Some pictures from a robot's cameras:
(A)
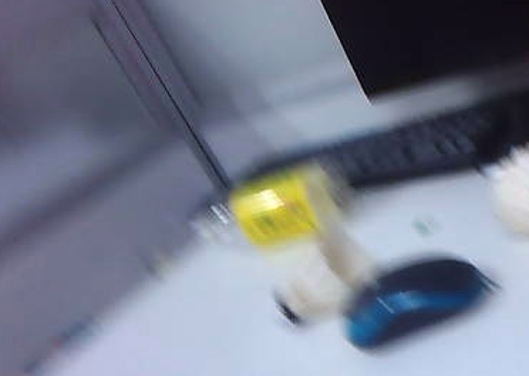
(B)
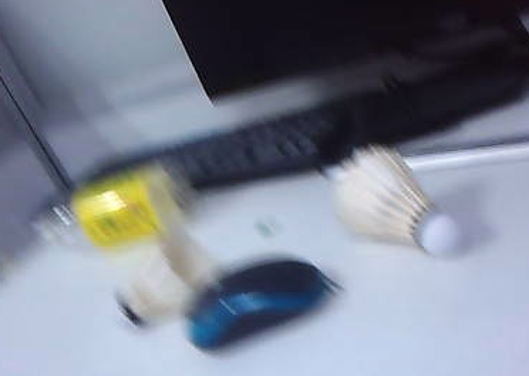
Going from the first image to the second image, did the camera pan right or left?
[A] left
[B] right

[B]

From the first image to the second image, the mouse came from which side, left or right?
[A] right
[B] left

[A]

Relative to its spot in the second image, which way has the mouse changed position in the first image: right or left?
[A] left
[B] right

[B]

